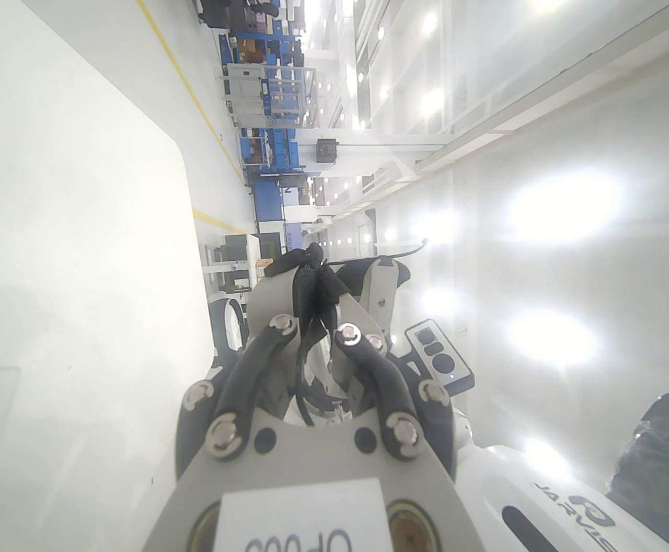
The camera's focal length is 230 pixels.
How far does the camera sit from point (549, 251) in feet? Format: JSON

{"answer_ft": 9}

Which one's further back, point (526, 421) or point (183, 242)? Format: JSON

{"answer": "point (526, 421)"}

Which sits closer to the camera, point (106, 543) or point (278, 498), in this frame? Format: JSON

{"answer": "point (278, 498)"}

